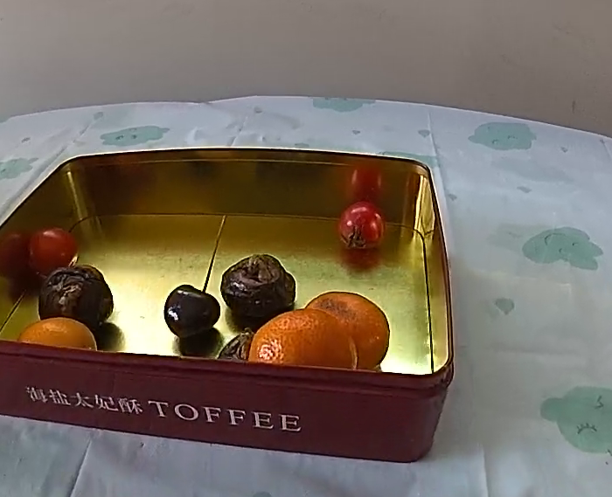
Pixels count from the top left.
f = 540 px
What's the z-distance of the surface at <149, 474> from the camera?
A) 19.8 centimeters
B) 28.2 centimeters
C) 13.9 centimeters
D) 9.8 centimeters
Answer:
A
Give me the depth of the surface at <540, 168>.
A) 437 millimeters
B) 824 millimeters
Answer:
A
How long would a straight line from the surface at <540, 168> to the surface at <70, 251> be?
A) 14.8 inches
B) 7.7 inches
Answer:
A
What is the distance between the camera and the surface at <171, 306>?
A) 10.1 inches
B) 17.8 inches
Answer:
A
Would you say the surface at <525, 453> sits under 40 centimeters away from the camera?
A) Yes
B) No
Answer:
A
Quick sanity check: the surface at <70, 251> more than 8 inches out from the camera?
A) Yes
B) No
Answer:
A
